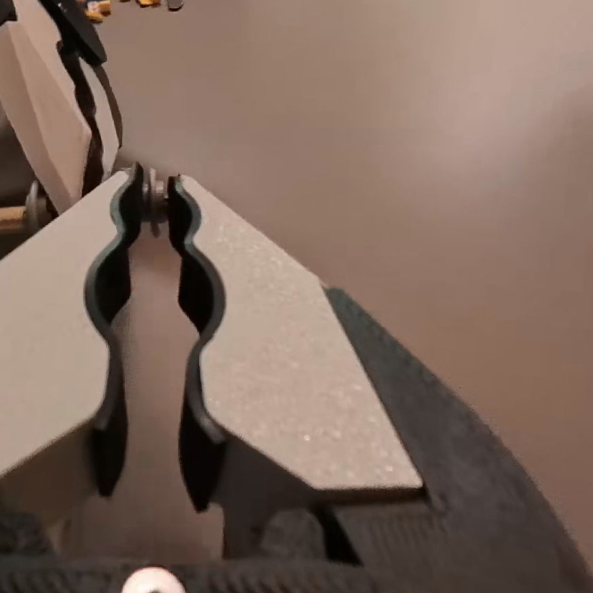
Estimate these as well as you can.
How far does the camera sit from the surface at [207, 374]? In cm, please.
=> roughly 7.9 centimetres
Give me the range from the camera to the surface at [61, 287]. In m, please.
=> roughly 0.086 metres
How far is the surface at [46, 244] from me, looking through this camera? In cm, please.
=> roughly 9.4 centimetres
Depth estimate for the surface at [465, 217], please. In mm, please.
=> roughly 269 millimetres
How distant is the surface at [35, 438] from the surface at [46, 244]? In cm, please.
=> roughly 4.2 centimetres
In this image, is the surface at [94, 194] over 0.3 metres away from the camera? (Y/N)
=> N
